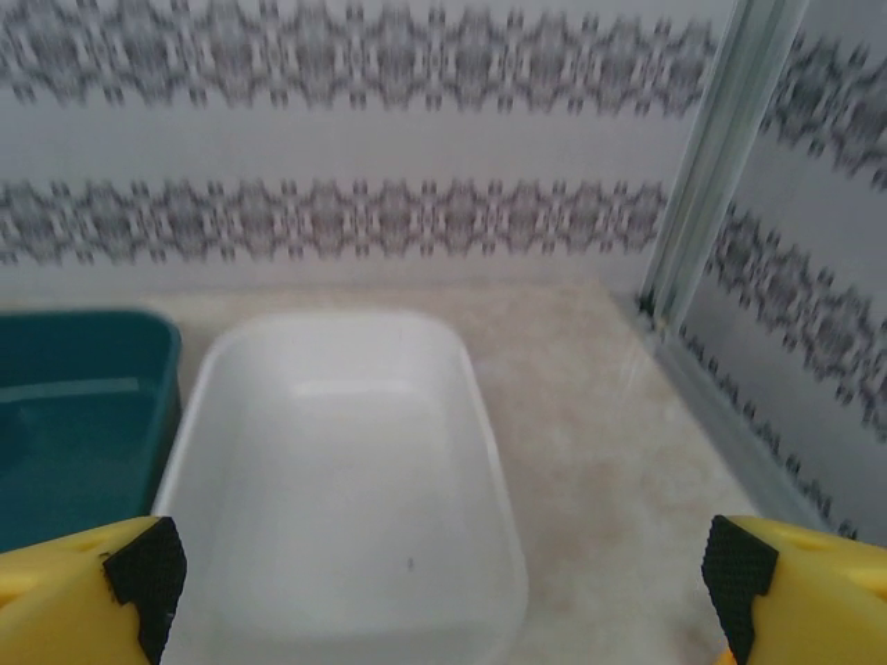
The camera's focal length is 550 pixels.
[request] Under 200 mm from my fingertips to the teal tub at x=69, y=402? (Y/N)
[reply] N.
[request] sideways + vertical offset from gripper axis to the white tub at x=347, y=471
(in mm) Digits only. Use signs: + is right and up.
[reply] -61, -155
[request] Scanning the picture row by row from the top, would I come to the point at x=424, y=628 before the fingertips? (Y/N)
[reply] N.
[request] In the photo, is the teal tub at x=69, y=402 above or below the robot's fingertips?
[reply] Above.
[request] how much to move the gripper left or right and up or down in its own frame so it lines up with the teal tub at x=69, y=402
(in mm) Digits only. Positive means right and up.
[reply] -261, -132
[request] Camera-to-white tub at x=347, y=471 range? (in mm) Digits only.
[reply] 348
